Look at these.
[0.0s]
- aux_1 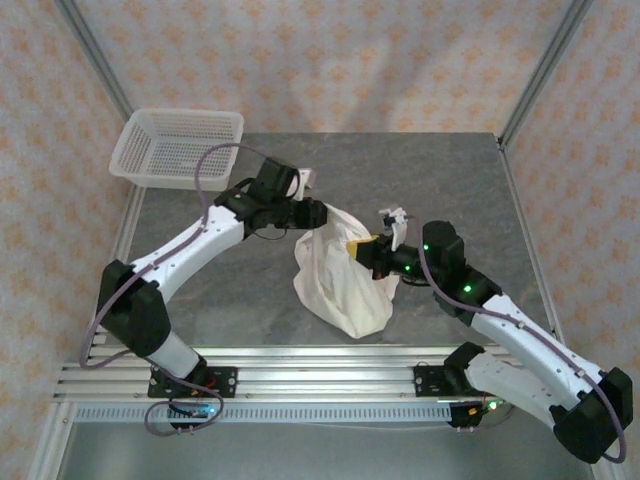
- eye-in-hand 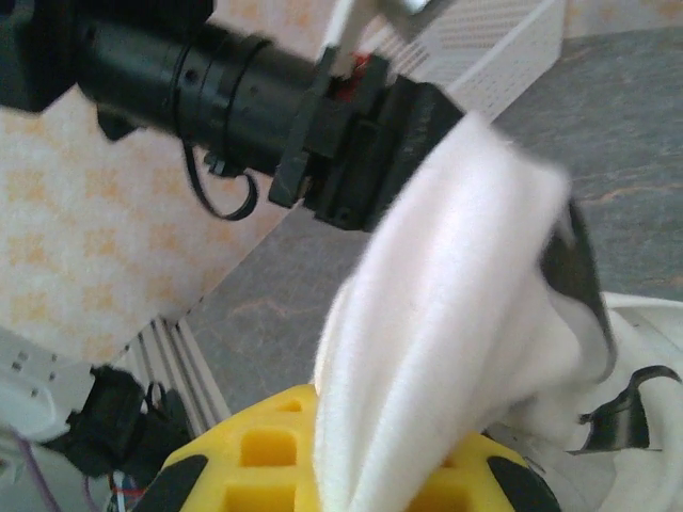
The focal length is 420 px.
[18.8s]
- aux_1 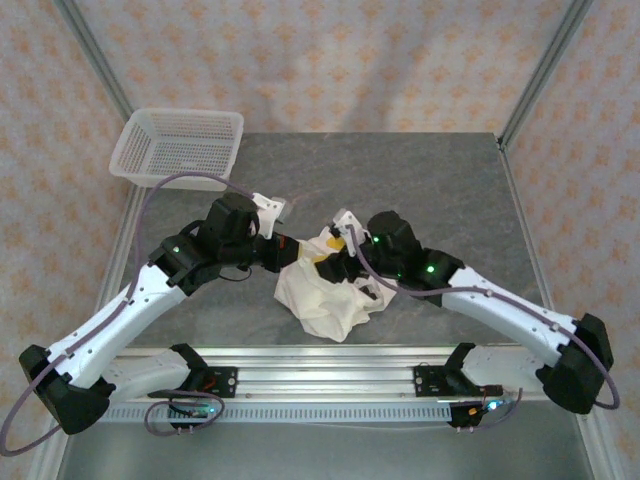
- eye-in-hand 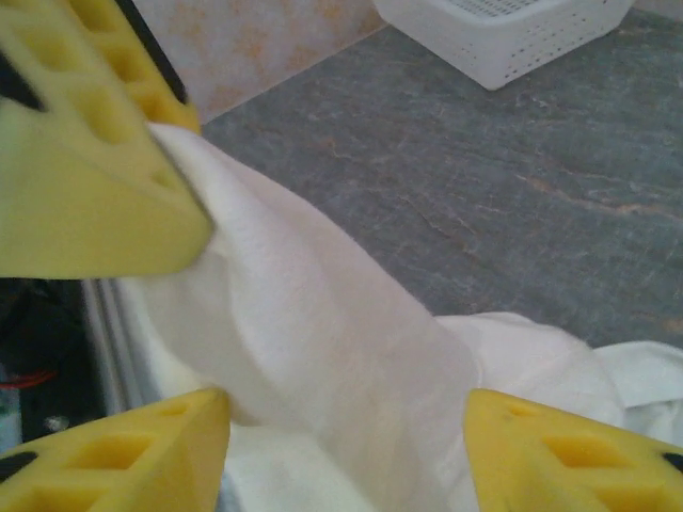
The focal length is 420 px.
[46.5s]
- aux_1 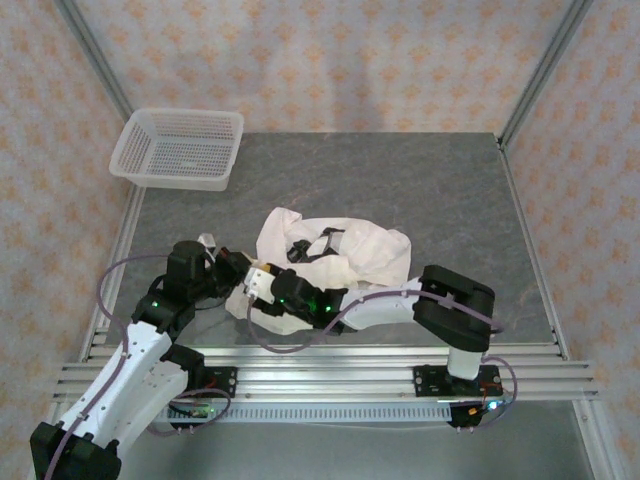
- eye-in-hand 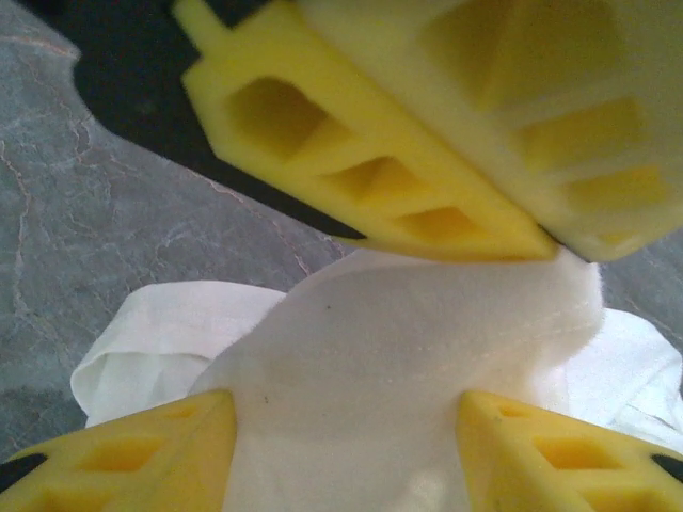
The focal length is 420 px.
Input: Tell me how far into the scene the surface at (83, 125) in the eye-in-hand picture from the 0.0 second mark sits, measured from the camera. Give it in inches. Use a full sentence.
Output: The image puts the surface at (83, 125) in the eye-in-hand picture from the 0.0 second mark at a depth of 23.6 in.
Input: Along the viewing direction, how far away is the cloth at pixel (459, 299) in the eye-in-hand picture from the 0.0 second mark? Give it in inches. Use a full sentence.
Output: The range from the camera to the cloth at pixel (459, 299) in the eye-in-hand picture from the 0.0 second mark is 2.5 in.
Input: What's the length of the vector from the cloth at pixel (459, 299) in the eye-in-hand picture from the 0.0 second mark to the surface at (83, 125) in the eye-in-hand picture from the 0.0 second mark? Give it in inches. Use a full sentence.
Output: Measured in 3D, the distance from the cloth at pixel (459, 299) in the eye-in-hand picture from the 0.0 second mark to the surface at (83, 125) in the eye-in-hand picture from the 0.0 second mark is 27.3 in.
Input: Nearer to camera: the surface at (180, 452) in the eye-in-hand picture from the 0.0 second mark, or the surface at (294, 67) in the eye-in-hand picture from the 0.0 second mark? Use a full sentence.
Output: Comparing the surface at (180, 452) in the eye-in-hand picture from the 0.0 second mark and the surface at (294, 67) in the eye-in-hand picture from the 0.0 second mark, the smaller distance from the camera belongs to the surface at (180, 452) in the eye-in-hand picture from the 0.0 second mark.
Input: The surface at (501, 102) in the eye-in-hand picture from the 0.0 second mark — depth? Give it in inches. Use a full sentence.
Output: The estimated depth of the surface at (501, 102) in the eye-in-hand picture from the 0.0 second mark from the camera is 21.8 in.
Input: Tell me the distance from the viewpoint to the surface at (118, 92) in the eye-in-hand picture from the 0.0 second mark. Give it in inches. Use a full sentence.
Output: The range from the camera to the surface at (118, 92) in the eye-in-hand picture from the 0.0 second mark is 7.0 in.
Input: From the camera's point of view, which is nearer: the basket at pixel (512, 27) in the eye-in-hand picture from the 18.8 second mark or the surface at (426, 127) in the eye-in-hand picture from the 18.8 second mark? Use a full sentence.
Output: Checking the basket at pixel (512, 27) in the eye-in-hand picture from the 18.8 second mark against the surface at (426, 127) in the eye-in-hand picture from the 18.8 second mark, the one with less depth is the basket at pixel (512, 27) in the eye-in-hand picture from the 18.8 second mark.
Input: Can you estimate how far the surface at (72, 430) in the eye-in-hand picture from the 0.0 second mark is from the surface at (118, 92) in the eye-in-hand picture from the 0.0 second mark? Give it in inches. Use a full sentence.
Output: From the surface at (118, 92) in the eye-in-hand picture from the 0.0 second mark to the surface at (72, 430) in the eye-in-hand picture from the 0.0 second mark it is 13.7 in.
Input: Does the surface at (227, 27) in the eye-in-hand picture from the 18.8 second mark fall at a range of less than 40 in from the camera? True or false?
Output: true
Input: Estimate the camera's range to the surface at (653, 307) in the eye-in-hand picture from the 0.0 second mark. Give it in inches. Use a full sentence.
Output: Relative to the camera, the surface at (653, 307) in the eye-in-hand picture from the 0.0 second mark sits at a depth of 11.3 in.
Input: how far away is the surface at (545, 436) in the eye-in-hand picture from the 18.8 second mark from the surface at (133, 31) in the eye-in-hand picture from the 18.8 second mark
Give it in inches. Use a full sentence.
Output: A straight line from the surface at (133, 31) in the eye-in-hand picture from the 18.8 second mark to the surface at (545, 436) in the eye-in-hand picture from the 18.8 second mark would be 4.6 in long.
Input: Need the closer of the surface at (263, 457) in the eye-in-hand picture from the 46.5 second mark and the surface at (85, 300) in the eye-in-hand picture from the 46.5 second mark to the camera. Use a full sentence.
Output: Weighing the surface at (263, 457) in the eye-in-hand picture from the 46.5 second mark against the surface at (85, 300) in the eye-in-hand picture from the 46.5 second mark for camera distance, the nearer is the surface at (263, 457) in the eye-in-hand picture from the 46.5 second mark.
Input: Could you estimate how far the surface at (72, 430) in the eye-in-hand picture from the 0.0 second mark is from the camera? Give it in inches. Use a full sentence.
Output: The distance from the camera to the surface at (72, 430) in the eye-in-hand picture from the 0.0 second mark comes out to 15.0 in.
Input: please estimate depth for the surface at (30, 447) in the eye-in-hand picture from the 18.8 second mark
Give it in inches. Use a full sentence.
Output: The image puts the surface at (30, 447) in the eye-in-hand picture from the 18.8 second mark at a depth of 2.6 in.
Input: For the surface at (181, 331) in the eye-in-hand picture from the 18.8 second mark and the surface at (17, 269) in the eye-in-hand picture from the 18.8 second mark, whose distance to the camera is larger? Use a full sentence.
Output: Of the surface at (181, 331) in the eye-in-hand picture from the 18.8 second mark and the surface at (17, 269) in the eye-in-hand picture from the 18.8 second mark, the more remote from the camera is the surface at (181, 331) in the eye-in-hand picture from the 18.8 second mark.
